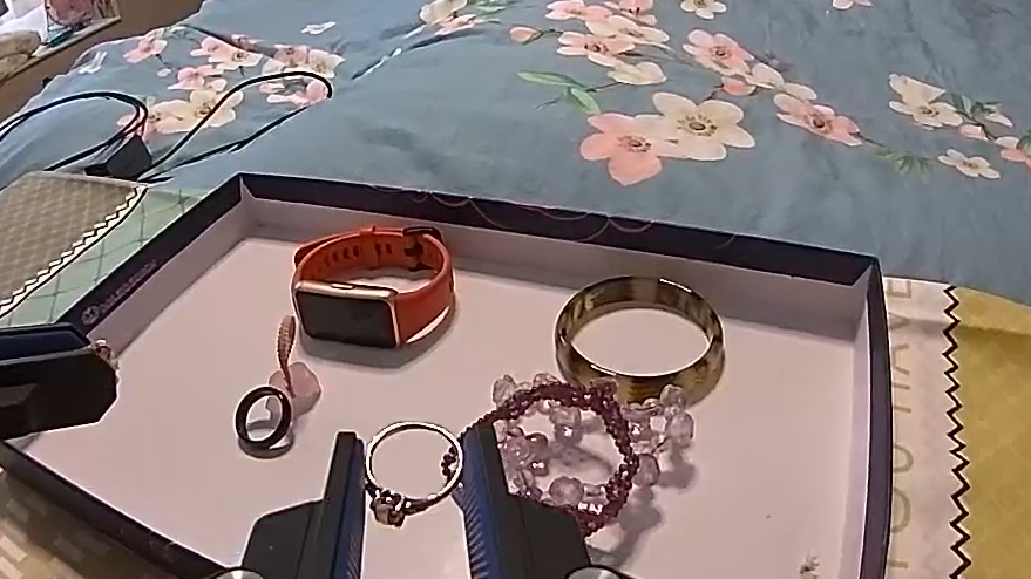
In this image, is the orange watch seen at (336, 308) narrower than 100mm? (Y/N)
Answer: Y
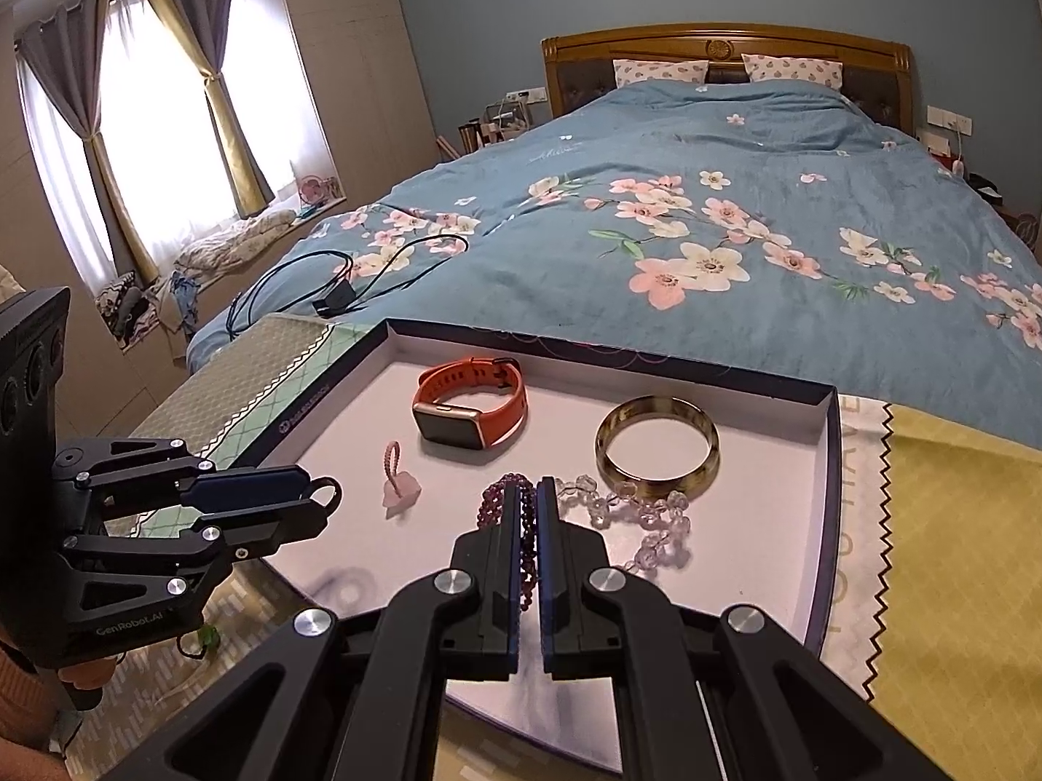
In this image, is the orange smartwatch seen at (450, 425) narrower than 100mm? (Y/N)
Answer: Y
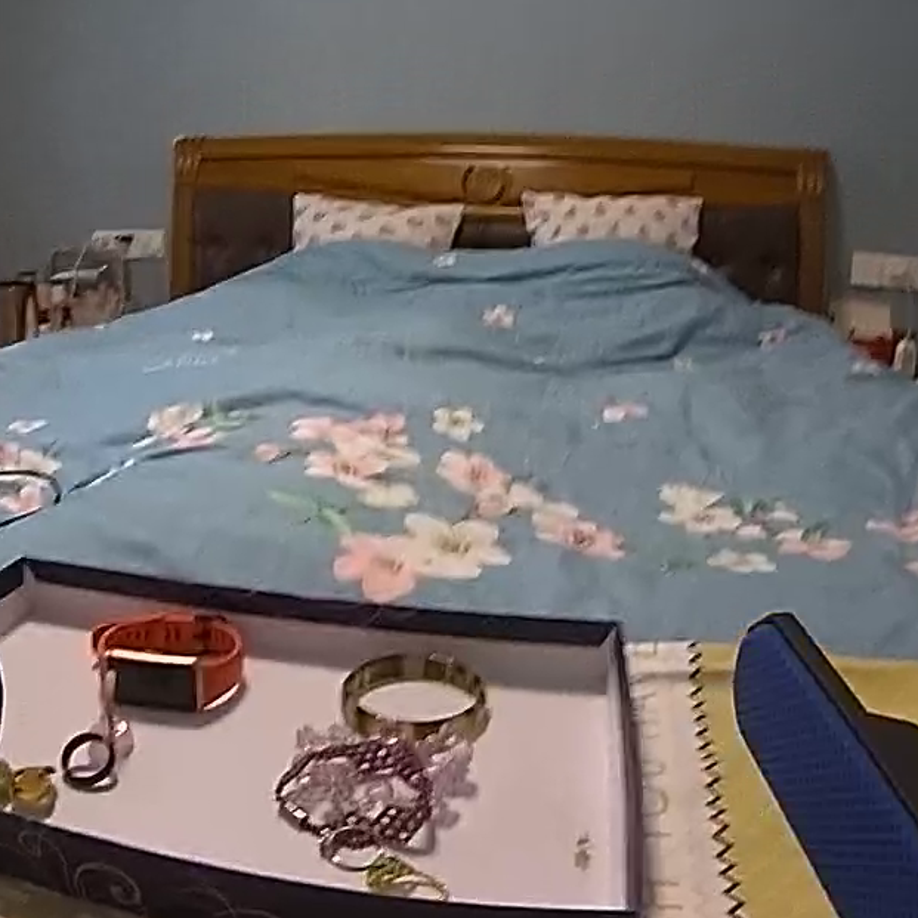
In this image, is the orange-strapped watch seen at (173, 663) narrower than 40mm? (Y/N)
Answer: N
